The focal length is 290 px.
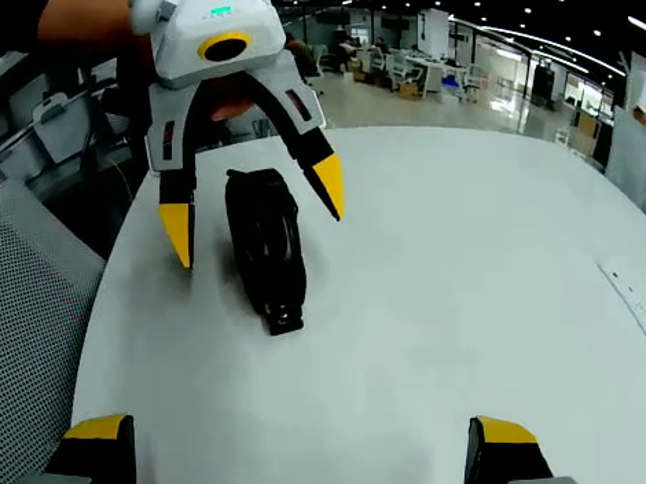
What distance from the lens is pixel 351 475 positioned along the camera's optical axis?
119 millimetres

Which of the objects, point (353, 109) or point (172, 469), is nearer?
point (172, 469)

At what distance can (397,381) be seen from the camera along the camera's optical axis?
162 millimetres

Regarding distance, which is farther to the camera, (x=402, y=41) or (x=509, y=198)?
(x=402, y=41)

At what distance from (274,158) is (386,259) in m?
0.286

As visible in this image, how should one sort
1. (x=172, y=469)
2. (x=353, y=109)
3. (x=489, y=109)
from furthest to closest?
(x=489, y=109), (x=353, y=109), (x=172, y=469)

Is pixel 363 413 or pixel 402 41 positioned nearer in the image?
pixel 363 413

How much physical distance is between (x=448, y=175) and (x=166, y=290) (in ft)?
1.187

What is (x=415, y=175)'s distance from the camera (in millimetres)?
362

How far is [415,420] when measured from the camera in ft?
0.467

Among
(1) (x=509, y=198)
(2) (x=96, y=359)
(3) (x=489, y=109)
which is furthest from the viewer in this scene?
(3) (x=489, y=109)

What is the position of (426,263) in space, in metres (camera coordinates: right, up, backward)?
(0.089, -0.017, -0.238)

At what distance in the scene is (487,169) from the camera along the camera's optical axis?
1.272ft

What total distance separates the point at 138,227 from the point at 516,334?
0.406 meters

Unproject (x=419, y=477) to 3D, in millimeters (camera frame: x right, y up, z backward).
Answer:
(57, -127, -115)

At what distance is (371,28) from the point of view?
4.419 metres

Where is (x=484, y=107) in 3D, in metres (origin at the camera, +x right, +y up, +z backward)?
(2.523, 2.145, -3.700)

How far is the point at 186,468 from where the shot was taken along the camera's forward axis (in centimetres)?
11.6

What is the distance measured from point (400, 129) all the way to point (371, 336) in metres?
0.476

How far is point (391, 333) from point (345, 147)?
1.137 feet

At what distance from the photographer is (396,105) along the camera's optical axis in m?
3.350

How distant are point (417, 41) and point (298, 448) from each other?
5927mm

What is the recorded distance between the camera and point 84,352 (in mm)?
169
